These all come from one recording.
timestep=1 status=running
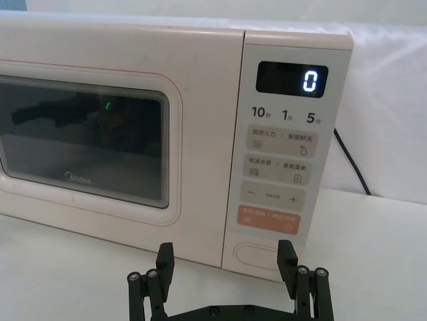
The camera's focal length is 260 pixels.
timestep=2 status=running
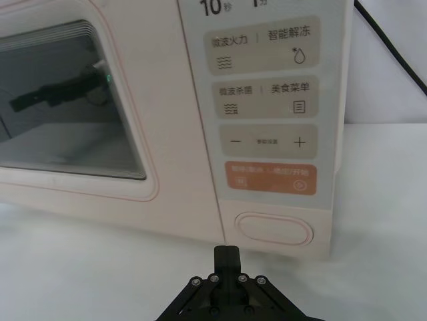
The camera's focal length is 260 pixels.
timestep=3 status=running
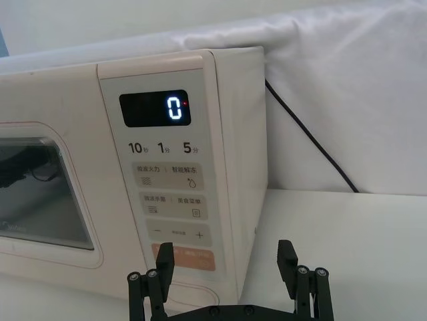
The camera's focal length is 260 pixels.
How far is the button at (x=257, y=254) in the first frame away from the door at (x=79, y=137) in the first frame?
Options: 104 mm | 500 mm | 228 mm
228 mm

